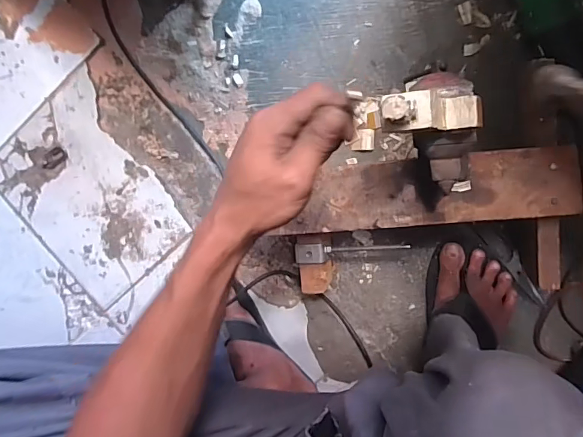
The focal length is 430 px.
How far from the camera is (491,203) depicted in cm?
47.4

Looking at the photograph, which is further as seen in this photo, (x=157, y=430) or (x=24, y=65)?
(x=24, y=65)

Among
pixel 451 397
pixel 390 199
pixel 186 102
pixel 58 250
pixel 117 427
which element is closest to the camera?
pixel 451 397

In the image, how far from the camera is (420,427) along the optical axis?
0.24 meters

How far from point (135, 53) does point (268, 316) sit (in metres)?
0.44

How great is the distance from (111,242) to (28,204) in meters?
0.14

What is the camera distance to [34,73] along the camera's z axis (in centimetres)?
70.7

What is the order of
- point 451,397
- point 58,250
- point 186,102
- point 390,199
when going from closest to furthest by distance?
point 451,397
point 390,199
point 186,102
point 58,250

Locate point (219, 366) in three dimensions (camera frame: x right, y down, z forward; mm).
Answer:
(-82, 178, 554)

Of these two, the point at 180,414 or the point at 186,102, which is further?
the point at 186,102

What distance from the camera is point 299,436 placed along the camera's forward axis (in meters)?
0.49

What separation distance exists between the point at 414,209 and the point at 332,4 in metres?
0.31

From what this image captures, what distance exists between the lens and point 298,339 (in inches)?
26.44

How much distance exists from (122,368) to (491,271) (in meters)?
0.46

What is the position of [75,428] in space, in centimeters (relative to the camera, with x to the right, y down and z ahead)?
(-14.4, 14.3, 33.2)

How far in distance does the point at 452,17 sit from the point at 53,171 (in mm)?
634

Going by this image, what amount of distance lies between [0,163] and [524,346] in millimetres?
839

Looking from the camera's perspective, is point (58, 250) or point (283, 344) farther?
point (58, 250)

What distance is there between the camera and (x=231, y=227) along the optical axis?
12.32 inches

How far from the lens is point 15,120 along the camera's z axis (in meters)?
0.72

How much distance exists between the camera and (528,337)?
0.59m

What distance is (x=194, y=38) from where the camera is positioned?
0.64m

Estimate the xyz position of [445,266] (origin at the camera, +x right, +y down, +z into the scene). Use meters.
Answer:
(0.215, 0.066, 0.579)
